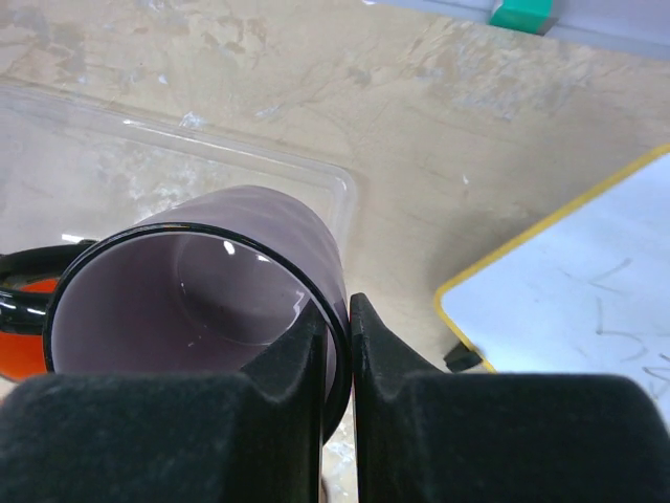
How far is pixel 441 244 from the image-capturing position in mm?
382

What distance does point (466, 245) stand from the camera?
15.04 inches

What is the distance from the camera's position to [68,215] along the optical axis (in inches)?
15.23

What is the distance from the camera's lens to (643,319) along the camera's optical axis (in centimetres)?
28.9

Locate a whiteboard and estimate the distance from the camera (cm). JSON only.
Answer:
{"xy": [586, 284], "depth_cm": 29.5}

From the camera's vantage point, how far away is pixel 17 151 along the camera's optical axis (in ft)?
1.263

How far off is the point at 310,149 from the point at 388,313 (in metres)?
0.169

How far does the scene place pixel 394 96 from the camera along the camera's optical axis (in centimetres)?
37.8

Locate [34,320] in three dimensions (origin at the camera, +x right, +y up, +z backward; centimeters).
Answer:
(-9.3, -1.9, -12.3)

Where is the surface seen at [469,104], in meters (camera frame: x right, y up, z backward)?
(0.117, 0.141, -0.377)

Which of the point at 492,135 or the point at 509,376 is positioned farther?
the point at 492,135

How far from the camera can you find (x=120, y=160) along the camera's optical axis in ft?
1.260

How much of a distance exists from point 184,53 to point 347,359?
39.0cm

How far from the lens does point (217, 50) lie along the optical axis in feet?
1.243

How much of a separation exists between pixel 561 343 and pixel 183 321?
11.25 inches

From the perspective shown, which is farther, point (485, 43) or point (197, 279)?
point (485, 43)

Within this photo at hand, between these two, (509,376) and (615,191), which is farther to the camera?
(615,191)

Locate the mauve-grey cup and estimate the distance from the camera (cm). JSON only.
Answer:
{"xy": [208, 278], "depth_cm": 17.8}

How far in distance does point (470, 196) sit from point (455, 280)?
0.292ft
